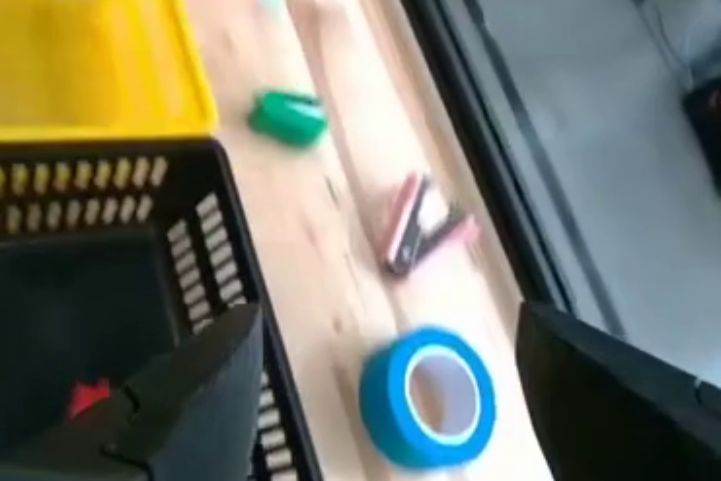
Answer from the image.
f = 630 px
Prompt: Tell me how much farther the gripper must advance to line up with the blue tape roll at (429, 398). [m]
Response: 0.156 m.

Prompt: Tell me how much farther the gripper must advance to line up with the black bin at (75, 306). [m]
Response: 0.115 m.

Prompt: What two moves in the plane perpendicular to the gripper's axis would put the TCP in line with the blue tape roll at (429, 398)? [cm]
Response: 3.3 cm right / 13.0 cm down.

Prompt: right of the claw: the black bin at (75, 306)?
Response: No.

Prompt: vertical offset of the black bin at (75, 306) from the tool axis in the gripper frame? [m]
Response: 0.059 m down.

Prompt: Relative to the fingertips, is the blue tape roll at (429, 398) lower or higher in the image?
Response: Lower.

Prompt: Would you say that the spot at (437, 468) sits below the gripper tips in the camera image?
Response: Yes.

